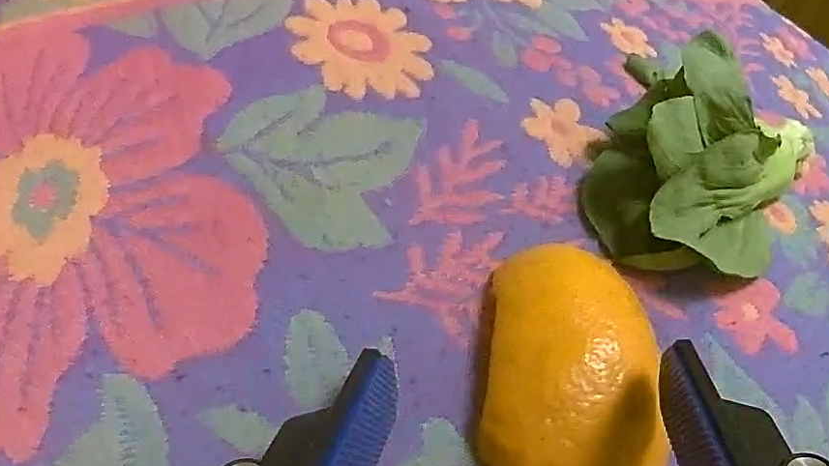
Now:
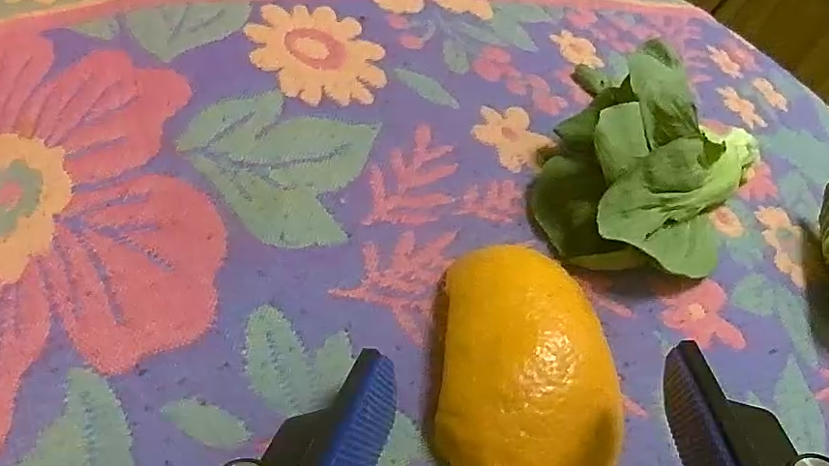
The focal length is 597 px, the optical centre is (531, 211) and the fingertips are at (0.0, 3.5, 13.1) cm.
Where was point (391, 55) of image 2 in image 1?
[438, 47]
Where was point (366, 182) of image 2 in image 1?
[411, 180]
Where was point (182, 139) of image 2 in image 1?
[222, 138]
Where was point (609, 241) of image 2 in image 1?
[662, 240]
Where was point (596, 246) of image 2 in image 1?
[648, 245]
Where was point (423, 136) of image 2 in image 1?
[470, 131]
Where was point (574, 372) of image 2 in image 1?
[623, 380]
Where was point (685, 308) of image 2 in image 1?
[737, 309]
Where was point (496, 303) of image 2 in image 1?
[543, 306]
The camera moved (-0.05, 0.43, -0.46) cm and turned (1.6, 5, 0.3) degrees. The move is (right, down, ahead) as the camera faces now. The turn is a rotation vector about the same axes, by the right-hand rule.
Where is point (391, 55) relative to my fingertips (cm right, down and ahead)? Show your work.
Match in image 1: (438, 47)
Lens distortion: small
Without the rotation = (438, 47) rotated by (-1.6, -5, -0.3) degrees = (384, 63)
Parallax in y = 63 - 55 = 8 px, too small to triangulate
Depth: about 20.8 cm
Right of the camera: about -5.1 cm
Down from the camera: about -5.7 cm
Offset = (right, down, depth) - fingertips = (-5.1, -5.7, 20.8) - (0.0, 3.5, 13.1) = (-5.1, -9.2, 7.7) cm
If I closed now, would that point be between the fingertips? no
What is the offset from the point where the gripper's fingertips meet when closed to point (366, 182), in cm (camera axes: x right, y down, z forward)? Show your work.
Match in image 1: (411, 180)
Lens distortion: small
Without the rotation = (411, 180) rotated by (-1.6, -5, -0.3) degrees = (356, 197)
Parallax in y = 197 - 182 = 15 px
Pixels from centre = 197 - 211 = -14 px
Depth = (focal length * move down - pixels from centre * move ahead) / parallax = (597 * 0.43 - (-14) * (-0.46)) / 15 = (256.71 - 6.44) / 15 = 250.27 / 15 = 16.7 cm
Right of the camera: about -4.8 cm
Down from the camera: about -0.9 cm
Offset = (right, down, depth) - fingertips = (-4.8, -0.9, 16.7) - (0.0, 3.5, 13.1) = (-4.8, -4.4, 3.6) cm
If I closed now, would that point be between the fingertips? no
